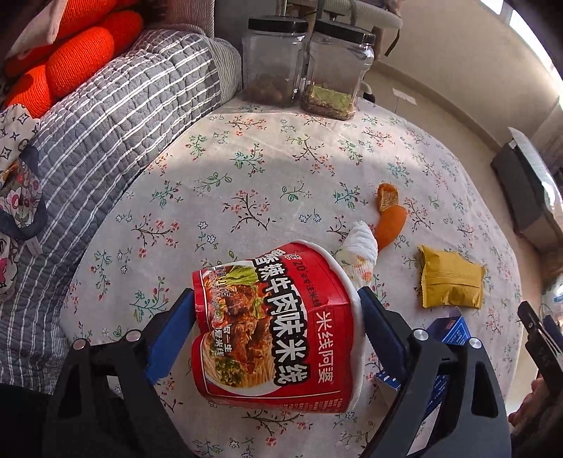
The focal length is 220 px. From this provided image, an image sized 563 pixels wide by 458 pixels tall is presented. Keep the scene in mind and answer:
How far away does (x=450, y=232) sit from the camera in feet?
0.769

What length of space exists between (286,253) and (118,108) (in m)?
0.239

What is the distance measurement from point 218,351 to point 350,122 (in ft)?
1.199

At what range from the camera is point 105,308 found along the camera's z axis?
0.525 feet

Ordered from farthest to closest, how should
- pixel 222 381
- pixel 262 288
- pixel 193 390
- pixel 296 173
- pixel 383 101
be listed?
pixel 383 101 → pixel 296 173 → pixel 193 390 → pixel 262 288 → pixel 222 381

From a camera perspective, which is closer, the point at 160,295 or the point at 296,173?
the point at 160,295

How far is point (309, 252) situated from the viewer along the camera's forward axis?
0.124 m

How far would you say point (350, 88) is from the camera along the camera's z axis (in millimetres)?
273

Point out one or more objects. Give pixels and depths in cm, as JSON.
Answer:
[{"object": "blue box", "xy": [450, 327], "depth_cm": 14.5}, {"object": "yellow wrapper", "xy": [450, 278], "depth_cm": 18.5}, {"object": "crumpled tissue", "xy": [358, 253], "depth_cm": 18.0}, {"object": "red instant-noodle cup", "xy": [270, 335], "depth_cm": 9.0}, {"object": "floral tablecloth", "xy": [246, 169], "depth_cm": 24.9}, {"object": "grey quilted sofa", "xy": [106, 123], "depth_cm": 15.8}]

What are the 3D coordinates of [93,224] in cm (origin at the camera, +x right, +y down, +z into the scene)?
(-22.1, -1.1, 19.1)

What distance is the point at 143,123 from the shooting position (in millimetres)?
199

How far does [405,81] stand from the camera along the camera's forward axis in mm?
1089

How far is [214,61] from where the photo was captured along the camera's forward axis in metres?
0.241

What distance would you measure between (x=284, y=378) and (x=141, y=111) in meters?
0.287

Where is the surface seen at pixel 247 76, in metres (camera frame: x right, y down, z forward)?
(-0.047, -0.251, 0.280)

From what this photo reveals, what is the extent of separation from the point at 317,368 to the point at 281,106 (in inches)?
14.06

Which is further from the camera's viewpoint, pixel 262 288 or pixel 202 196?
pixel 202 196

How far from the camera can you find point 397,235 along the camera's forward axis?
227 millimetres
